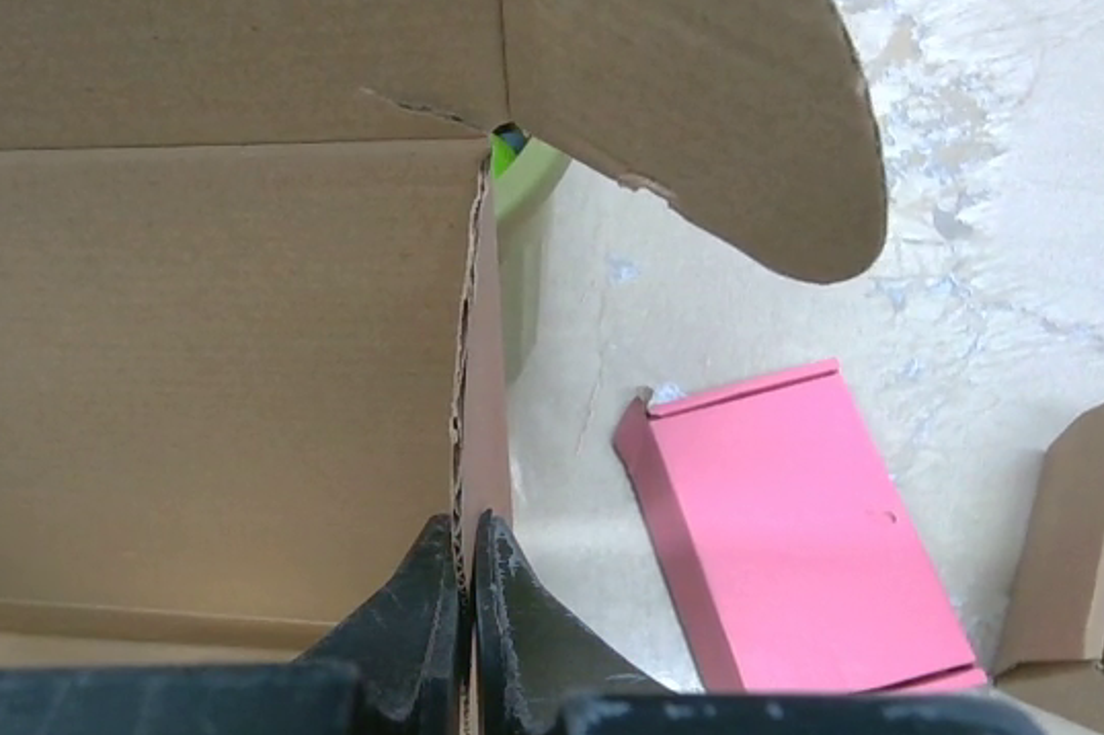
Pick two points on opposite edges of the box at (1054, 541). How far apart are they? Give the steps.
Real size ≈ 10.4 cm
Endpoints: (1054, 442), (1054, 711)
Size in pixels = 711 − 442 = 269 px
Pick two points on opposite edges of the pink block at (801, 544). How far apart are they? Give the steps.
Real size ≈ 9.2 cm
Endpoints: (671, 594), (903, 507)
Size in pixels = √((903 − 671)² + (594 − 507)²) = 248 px
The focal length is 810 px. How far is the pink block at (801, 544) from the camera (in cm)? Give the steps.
Depth = focal length × real size ÷ size in pixels = 810 × 9.2 ÷ 248 = 30.0 cm
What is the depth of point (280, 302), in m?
0.155
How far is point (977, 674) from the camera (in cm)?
27.5
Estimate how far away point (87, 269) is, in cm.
15.3
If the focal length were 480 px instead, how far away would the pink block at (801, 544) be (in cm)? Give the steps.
Depth = focal length × real size ÷ size in pixels = 480 × 9.2 ÷ 248 = 17.8 cm
